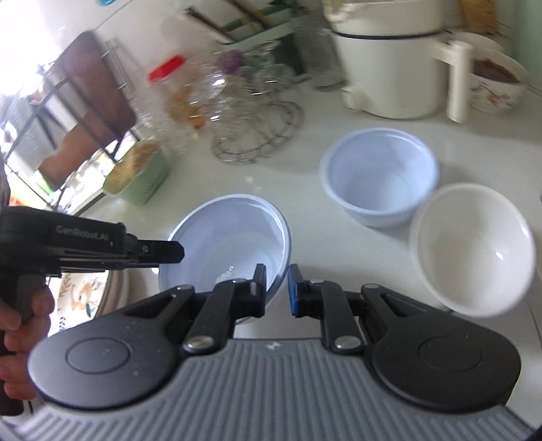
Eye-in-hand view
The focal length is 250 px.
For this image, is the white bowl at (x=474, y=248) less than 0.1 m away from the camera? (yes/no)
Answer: no
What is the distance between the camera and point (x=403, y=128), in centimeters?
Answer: 31.3 cm
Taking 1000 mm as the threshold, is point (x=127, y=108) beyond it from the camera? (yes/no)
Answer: no
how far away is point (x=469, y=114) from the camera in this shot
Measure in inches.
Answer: 11.0 in
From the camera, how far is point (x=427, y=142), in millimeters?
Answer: 283 mm
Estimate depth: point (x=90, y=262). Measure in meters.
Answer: 0.132 m
